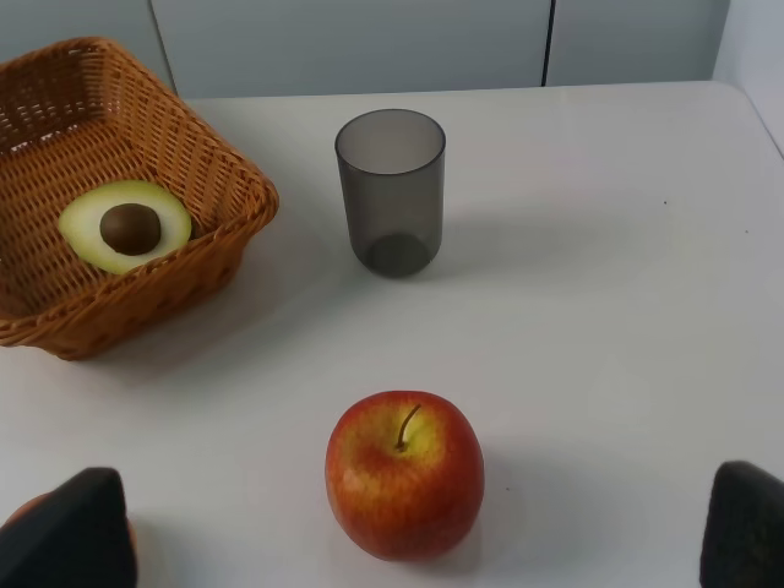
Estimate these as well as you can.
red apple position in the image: (404,473)
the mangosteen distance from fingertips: can't see any mangosteen
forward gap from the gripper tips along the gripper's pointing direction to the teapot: no teapot visible
